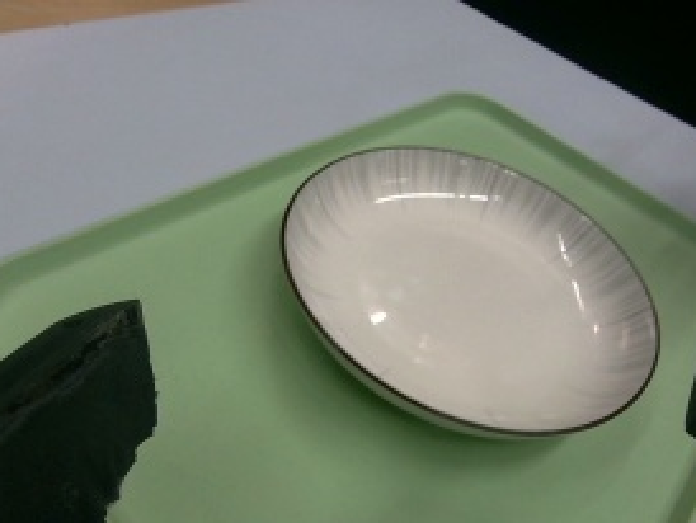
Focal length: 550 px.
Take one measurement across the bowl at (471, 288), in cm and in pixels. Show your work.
Real size ≈ 17.6 cm
Opposite edges: (289, 204), (646, 382)
Size in pixels = √((646 - 289)² + (382 - 204)²) = 399 px
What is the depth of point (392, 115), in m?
0.376
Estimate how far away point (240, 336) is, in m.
0.240
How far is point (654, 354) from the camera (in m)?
0.244
